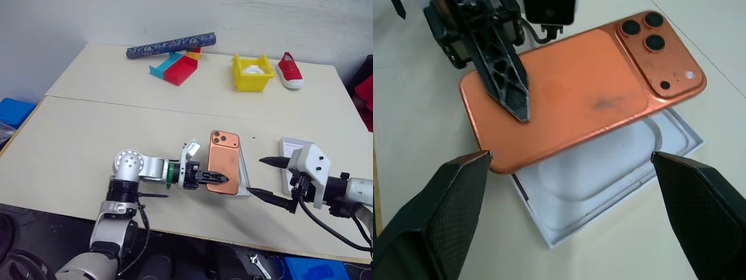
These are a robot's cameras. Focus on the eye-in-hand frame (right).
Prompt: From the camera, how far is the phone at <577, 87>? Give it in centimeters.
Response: 15.6 cm.

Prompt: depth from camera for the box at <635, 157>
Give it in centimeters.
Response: 22.7 cm.

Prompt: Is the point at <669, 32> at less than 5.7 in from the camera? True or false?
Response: False.

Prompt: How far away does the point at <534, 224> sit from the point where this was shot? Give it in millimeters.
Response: 196 mm.

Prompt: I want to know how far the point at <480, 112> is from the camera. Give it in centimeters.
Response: 14.1 cm.

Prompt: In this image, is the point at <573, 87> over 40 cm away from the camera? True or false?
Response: False.

